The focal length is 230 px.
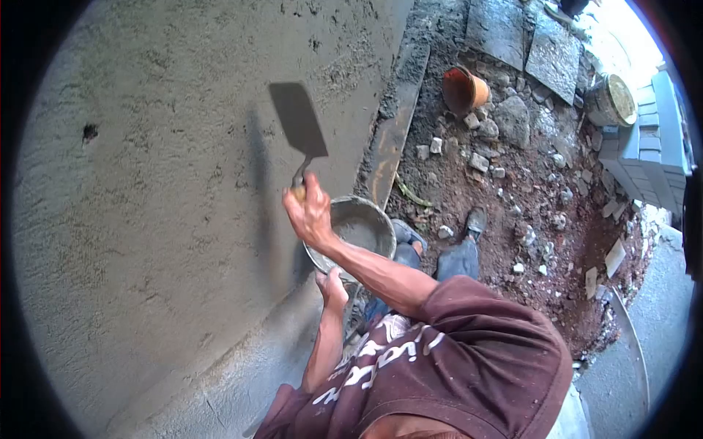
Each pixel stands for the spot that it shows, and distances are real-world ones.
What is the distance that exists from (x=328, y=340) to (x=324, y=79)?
1.955ft

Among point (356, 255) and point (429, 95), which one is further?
point (429, 95)

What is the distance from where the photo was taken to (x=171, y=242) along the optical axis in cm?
23.1

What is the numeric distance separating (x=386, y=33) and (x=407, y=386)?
1.030m

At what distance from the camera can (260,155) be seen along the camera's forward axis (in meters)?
0.365

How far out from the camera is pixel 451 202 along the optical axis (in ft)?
3.999

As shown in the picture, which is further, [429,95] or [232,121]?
[429,95]

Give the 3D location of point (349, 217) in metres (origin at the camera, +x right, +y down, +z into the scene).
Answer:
(-0.028, -0.020, 0.748)

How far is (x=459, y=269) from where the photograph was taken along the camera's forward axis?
65.6 centimetres

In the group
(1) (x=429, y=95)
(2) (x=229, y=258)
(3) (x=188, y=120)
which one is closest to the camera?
(3) (x=188, y=120)

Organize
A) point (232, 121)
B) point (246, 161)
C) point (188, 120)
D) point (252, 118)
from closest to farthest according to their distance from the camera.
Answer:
1. point (188, 120)
2. point (232, 121)
3. point (252, 118)
4. point (246, 161)

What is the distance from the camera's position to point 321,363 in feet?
1.335

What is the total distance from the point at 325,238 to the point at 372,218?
1.127 ft

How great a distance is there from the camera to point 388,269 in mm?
372

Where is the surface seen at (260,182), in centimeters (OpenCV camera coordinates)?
(-18.3, -7.6, 39.5)

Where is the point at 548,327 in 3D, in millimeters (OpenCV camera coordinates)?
(181, 99, 138)

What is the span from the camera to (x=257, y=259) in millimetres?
465

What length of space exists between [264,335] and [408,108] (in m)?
1.247

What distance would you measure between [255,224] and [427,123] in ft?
3.565

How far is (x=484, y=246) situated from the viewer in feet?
4.020

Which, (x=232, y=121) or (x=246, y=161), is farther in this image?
(x=246, y=161)

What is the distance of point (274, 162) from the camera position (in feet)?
1.355

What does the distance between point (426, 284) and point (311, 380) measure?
0.997 feet
